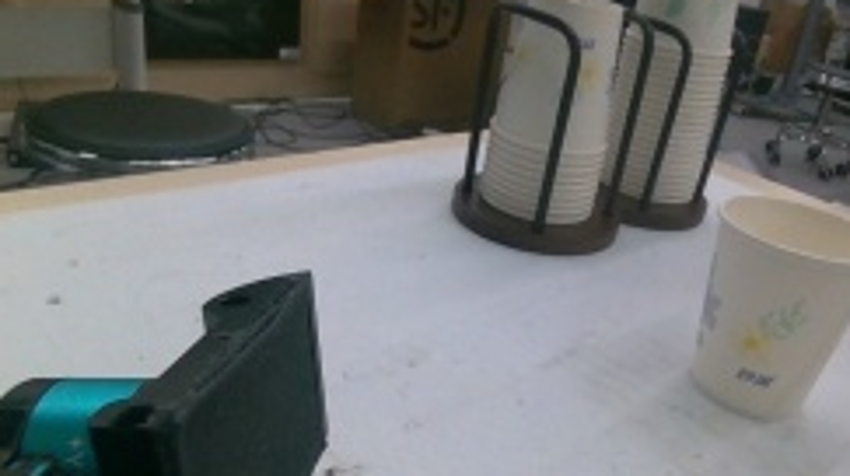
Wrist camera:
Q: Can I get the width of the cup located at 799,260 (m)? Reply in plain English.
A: The cup located at 799,260 is roughly 0.057 m across.
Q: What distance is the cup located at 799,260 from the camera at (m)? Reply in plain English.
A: From where the picture was taken, the cup located at 799,260 is about 0.287 m away.
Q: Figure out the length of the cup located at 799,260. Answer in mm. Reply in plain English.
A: Based on the photo, the length of the cup located at 799,260 is estimated at 96 mm.
